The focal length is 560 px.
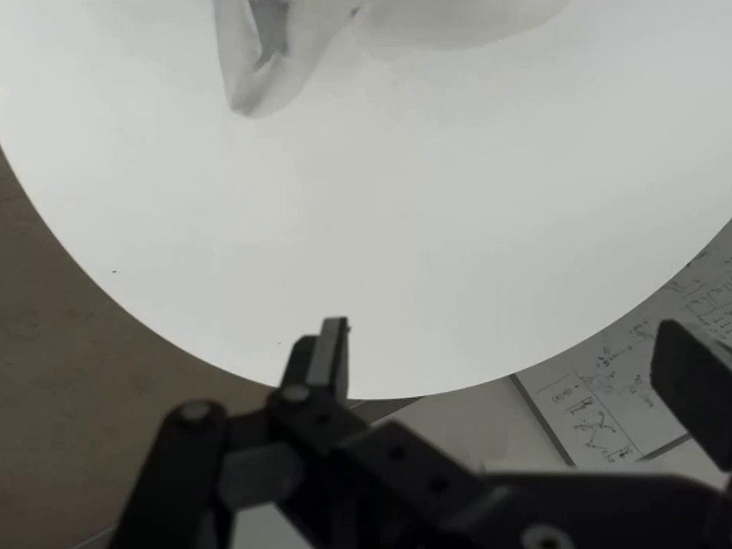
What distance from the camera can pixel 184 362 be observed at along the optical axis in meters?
1.690

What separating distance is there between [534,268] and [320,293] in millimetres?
276

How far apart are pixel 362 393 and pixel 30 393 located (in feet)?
4.143

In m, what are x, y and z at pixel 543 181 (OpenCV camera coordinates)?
(0.204, -0.107, 0.633)

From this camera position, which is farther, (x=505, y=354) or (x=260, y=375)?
(x=505, y=354)

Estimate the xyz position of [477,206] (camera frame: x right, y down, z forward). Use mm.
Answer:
(128, -78, 633)

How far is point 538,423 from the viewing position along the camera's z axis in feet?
4.803

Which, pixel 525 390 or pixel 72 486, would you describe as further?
pixel 72 486

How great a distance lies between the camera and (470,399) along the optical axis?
1.633 meters

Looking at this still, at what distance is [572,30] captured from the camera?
0.543m

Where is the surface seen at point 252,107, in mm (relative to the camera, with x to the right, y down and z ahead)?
(-102, -152, 513)

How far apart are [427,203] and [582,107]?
19.6 cm

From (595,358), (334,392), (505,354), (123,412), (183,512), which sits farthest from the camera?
(123,412)

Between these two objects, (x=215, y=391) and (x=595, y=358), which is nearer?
(x=595, y=358)

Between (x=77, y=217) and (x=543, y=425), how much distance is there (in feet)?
4.049

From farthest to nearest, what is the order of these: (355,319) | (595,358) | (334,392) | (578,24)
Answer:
1. (595,358)
2. (355,319)
3. (578,24)
4. (334,392)

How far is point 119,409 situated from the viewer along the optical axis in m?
1.726

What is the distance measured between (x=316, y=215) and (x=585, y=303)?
0.413 m

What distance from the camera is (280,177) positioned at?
558mm

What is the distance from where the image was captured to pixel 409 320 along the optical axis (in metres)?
0.708

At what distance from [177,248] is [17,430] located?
1.446m

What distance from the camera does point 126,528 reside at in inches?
3.31

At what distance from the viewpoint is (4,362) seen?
5.015ft
